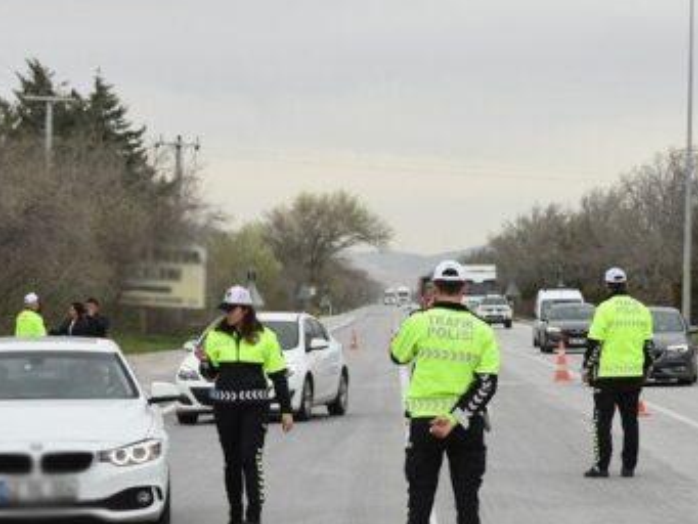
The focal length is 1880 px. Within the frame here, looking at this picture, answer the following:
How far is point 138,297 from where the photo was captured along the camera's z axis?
149ft

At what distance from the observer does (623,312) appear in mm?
16730

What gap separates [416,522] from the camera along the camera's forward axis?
9316mm

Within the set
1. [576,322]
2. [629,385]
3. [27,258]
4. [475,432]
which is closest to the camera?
[475,432]

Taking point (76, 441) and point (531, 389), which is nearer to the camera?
point (76, 441)

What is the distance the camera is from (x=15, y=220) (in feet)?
148

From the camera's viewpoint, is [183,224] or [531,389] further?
[183,224]

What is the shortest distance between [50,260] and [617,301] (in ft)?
103

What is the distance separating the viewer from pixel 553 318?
55.1 m

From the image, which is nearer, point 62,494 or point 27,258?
point 62,494

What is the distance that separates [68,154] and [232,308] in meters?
52.3

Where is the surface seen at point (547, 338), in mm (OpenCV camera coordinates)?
(5804, 2243, 54758)

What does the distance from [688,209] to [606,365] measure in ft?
145

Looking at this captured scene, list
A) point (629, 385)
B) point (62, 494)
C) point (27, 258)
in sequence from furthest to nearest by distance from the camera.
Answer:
point (27, 258) → point (629, 385) → point (62, 494)

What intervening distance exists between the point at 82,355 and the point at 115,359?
231 millimetres

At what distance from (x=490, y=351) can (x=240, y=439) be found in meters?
3.24

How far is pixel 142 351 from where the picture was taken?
174 ft

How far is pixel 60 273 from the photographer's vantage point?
4693 cm

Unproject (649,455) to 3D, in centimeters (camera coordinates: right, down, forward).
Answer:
(302, 194, 1874)

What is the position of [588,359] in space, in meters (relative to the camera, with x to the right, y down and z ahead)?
(2.17, 0.88, 16.97)

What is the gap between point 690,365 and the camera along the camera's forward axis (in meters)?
34.6

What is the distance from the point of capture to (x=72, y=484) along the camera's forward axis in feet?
38.1

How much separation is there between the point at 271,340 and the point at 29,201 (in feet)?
113
